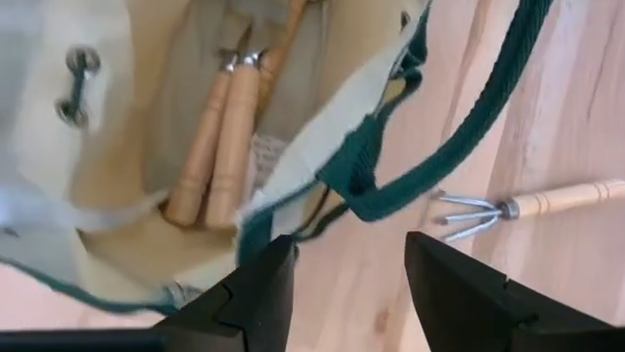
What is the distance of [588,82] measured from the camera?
29.4cm

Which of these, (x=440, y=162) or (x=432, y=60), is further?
(x=432, y=60)

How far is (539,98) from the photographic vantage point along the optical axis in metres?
0.283

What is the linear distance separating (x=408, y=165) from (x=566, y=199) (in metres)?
0.128

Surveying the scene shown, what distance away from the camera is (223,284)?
0.073m

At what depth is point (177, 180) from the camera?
0.697ft

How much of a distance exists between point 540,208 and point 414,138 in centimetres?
11.0

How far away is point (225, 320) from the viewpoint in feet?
0.196

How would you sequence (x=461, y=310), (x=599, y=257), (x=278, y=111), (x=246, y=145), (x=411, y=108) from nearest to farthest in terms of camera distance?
(x=461, y=310)
(x=246, y=145)
(x=278, y=111)
(x=411, y=108)
(x=599, y=257)

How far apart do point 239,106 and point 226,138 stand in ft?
0.063

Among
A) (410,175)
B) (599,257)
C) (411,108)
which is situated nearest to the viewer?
(410,175)

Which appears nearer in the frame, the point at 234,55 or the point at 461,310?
the point at 461,310

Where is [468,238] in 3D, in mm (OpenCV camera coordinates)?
(111, 45, 264)

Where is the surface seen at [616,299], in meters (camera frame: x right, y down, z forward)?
(0.238, 0.097, 0.288)

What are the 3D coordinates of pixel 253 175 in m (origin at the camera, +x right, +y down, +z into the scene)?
(-0.033, 0.000, 0.210)

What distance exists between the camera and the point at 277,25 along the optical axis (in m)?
0.226

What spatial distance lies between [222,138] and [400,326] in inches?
6.70

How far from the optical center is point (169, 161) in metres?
0.217

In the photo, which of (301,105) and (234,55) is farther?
(301,105)

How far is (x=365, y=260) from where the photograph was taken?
9.76 inches

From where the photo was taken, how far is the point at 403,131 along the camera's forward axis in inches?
10.16

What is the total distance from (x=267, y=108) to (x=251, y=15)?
5.5 centimetres

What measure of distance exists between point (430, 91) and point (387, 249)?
4.52 inches
